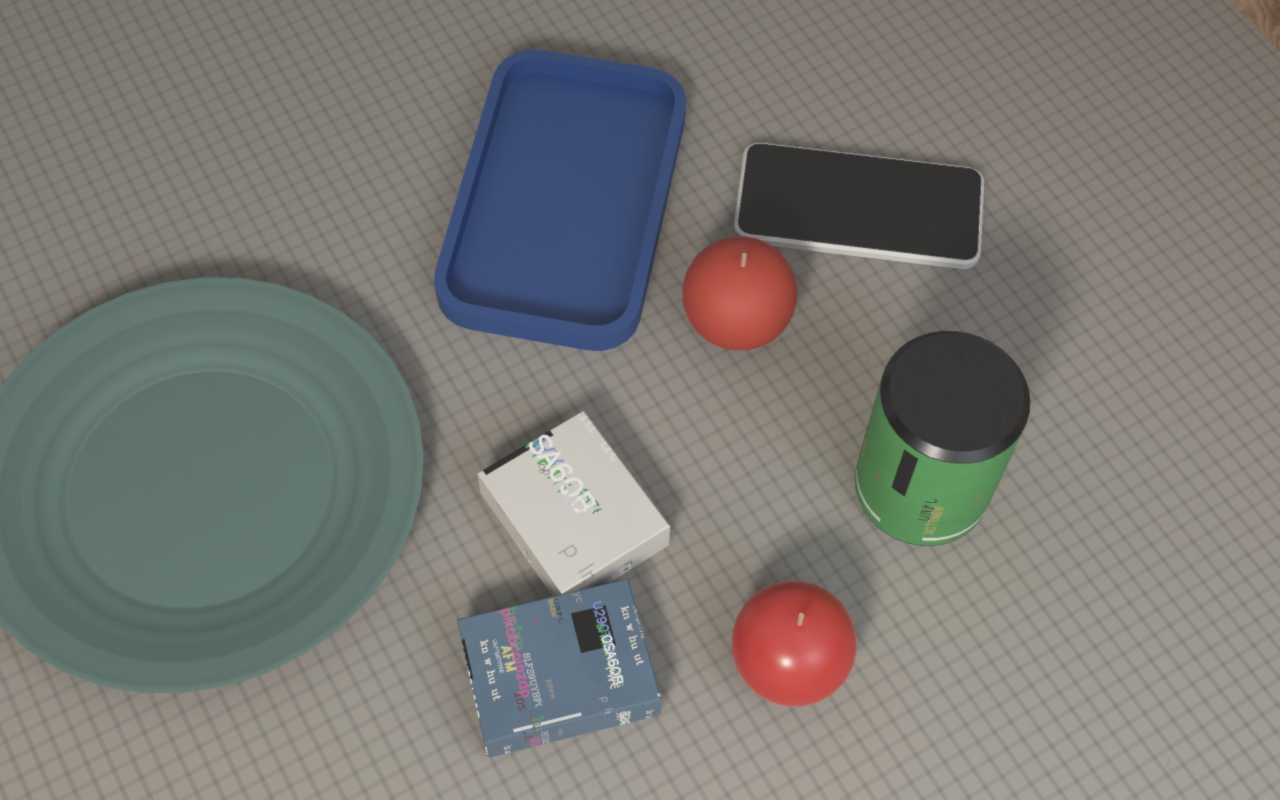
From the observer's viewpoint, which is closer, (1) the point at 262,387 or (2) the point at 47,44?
(1) the point at 262,387

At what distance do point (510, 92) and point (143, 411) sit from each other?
29.8cm

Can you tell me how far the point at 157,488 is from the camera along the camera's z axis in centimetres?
91.4

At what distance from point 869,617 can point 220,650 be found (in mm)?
337

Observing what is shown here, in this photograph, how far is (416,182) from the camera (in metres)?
1.015

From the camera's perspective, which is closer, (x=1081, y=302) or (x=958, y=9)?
(x=1081, y=302)

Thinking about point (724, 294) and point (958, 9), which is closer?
point (724, 294)

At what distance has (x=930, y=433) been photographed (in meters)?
0.816

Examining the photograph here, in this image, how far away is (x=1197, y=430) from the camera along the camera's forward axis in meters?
0.942

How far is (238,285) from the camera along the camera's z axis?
37.65 inches

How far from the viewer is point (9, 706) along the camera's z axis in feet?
2.821

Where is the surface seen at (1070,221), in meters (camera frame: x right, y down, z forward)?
(0.257, -0.107, 1.008)

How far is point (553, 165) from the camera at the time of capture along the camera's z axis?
1019 millimetres

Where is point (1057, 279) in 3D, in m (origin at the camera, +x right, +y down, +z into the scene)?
(0.245, -0.071, 0.988)

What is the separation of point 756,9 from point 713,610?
0.412 m

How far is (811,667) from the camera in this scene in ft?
2.693

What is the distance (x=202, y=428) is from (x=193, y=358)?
4.4 centimetres
